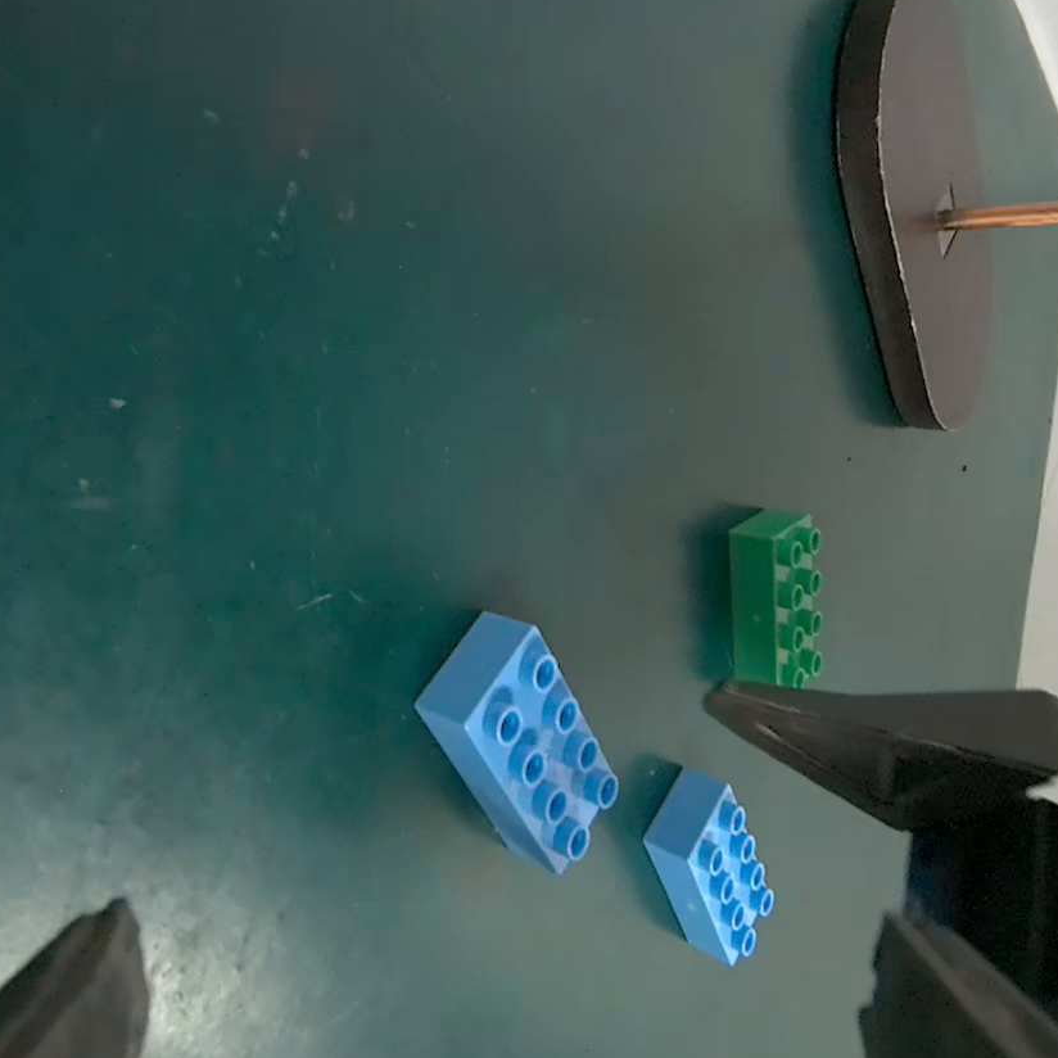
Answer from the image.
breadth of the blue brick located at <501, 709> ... 3.5cm
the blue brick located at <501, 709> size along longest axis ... 6.2cm
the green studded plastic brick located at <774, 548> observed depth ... 31.1cm
